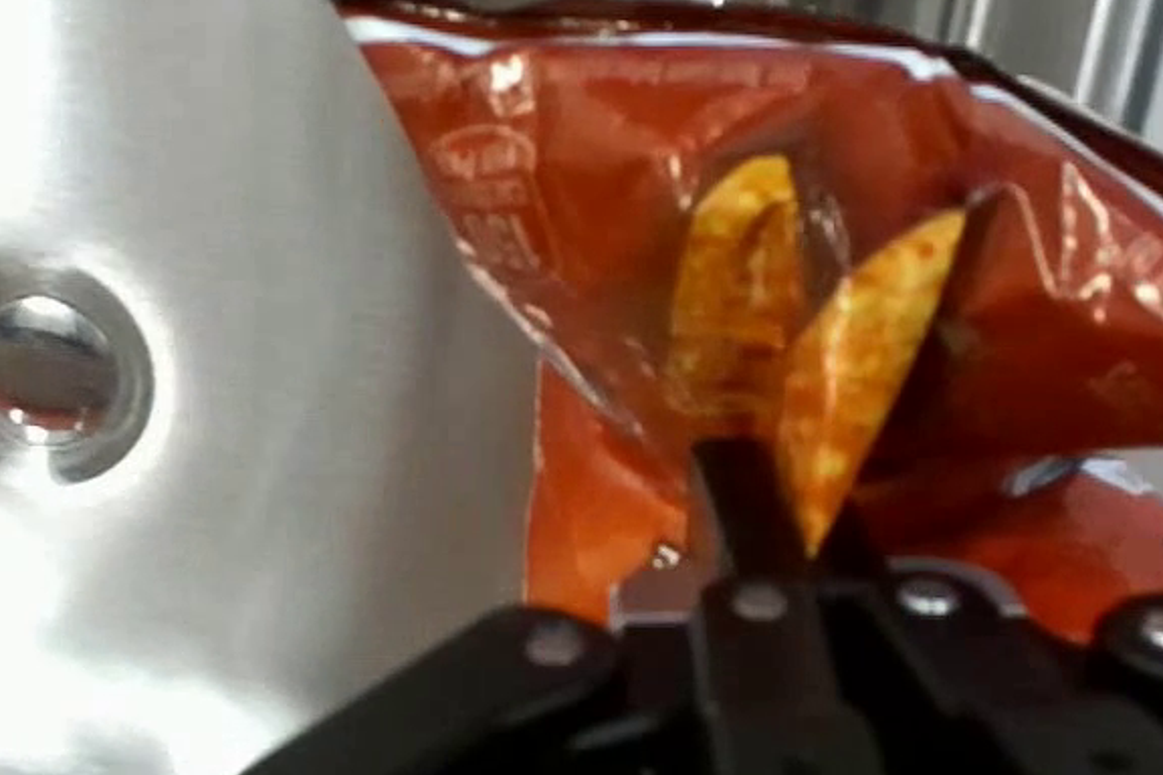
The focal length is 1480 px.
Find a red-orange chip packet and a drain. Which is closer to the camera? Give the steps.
Red-orange chip packet: pixel (826, 249), depth ~ 15.3 cm
Drain: pixel (27, 346), depth ~ 34.5 cm
Comparison: 15.3 < 34.5
Answer: red-orange chip packet
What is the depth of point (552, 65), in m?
0.158
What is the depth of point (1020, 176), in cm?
14.6
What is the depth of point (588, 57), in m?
0.158
